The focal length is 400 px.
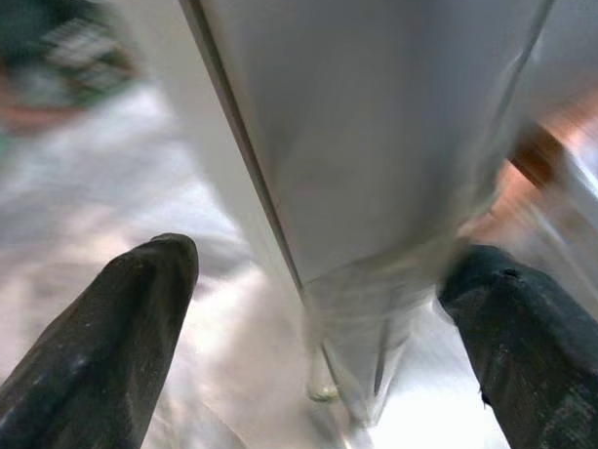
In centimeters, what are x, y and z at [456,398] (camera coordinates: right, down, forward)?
(26.8, 29.7, 67.3)

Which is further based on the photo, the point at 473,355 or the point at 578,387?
the point at 473,355

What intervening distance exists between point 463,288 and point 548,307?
2.2 cm

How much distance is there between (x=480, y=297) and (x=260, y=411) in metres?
0.754

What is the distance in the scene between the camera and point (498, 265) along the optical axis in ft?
0.264

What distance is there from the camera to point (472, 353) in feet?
0.283

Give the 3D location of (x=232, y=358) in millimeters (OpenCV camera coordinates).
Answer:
(-135, 273, 806)

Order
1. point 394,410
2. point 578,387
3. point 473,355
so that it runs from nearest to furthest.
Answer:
point 578,387, point 473,355, point 394,410

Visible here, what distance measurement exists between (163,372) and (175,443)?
0.798 metres

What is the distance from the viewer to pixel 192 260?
0.106 metres

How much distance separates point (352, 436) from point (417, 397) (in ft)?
0.429

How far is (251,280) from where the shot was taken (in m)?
0.874

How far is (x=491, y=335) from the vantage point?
0.078 meters

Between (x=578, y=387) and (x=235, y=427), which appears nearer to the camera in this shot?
(x=578, y=387)

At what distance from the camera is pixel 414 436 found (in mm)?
661

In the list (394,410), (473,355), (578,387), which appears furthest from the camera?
(394,410)

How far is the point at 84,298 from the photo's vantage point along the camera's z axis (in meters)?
0.066

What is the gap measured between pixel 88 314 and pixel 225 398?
0.789 metres

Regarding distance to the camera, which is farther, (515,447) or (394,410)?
(394,410)

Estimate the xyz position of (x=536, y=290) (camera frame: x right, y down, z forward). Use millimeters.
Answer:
(42, 12, 70)

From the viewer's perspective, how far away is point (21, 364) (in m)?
0.057

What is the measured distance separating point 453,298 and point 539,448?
35mm

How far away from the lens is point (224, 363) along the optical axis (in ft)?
2.637
